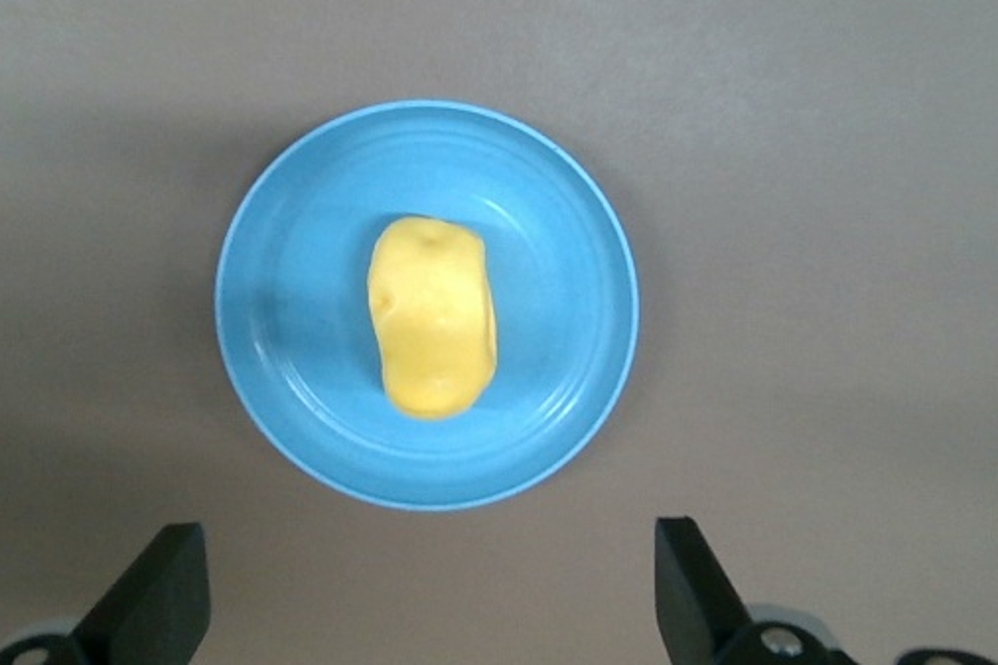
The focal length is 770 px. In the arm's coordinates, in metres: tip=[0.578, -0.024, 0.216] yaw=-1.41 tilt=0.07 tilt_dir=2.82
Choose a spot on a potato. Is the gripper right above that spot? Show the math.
Potato: pixel (427, 318)
Where the gripper would land: (463, 335)
Error right in the picture ≈ -0.015 m
Error up in the picture ≈ 0.008 m
Picture right, in the arm's axes = (cos(yaw), sin(yaw)) = (cos(-1.41), sin(-1.41)) = (0.160, -0.987)
Picture up, in the arm's axes = (-sin(yaw), cos(yaw)) = (0.987, 0.160)
Move = error right * picture right + error up * picture up = -0.015 * (0.160, -0.987) + 0.008 * (0.987, 0.160) = (0.005, 0.016) m
Goal = tip + move = (0.578, -0.024) + (0.005, 0.016) = (0.583, -0.008) m
Distance to move = sqrt(0.005^2 + 0.016^2) = 0.017 m
Lined up (within 0.02 m)? 0.017 < 0.02, so yes
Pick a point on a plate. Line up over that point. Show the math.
Plate: pixel (298, 314)
Where the gripper would land: (463, 335)
Error right in the picture ≈ -0.081 m
Error up in the picture ≈ -0.001 m
Picture right, in the arm's axes = (cos(yaw), sin(yaw)) = (cos(-1.41), sin(-1.41)) = (0.160, -0.987)
Picture up, in the arm's axes = (-sin(yaw), cos(yaw)) = (0.987, 0.160)
Move = error right * picture right + error up * picture up = -0.081 * (0.160, -0.987) + (-0.001) * (0.987, 0.160) = (-0.014, 0.080) m
Goal = tip + move = (0.578, -0.024) + (-0.014, 0.080) = (0.564, 0.056) m
Distance to move = sqrt((-0.014)^2 + 0.080^2) = 0.081 m
Already lined up (within 0.02 m)? 0.081 >= 0.02, so no
